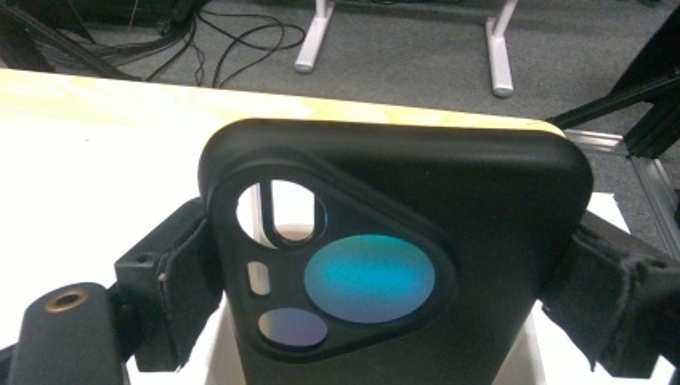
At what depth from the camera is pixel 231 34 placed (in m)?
1.500

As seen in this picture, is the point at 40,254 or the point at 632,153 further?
the point at 632,153

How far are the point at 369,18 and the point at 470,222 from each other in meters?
1.721

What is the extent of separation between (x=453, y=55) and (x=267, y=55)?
30.38 inches

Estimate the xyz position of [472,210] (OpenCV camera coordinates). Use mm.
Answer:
(27, 4, 70)

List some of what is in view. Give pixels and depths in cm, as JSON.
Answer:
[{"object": "black phone case", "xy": [401, 259], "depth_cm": 7.6}]

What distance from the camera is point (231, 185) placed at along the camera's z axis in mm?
69

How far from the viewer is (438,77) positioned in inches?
53.83

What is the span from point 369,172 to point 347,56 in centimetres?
146.8

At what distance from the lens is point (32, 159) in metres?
0.260

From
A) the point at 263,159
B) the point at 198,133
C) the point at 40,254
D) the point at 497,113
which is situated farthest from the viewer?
the point at 497,113

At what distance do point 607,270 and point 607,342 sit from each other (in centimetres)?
1.4

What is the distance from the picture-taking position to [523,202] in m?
0.069

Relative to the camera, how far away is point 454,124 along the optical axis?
0.317 meters

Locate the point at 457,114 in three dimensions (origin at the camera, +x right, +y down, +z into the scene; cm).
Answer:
(11.2, -7.3, 32.8)

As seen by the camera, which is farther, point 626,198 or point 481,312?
point 626,198

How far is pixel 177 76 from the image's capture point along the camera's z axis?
4.410 feet

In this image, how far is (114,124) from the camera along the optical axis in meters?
0.311
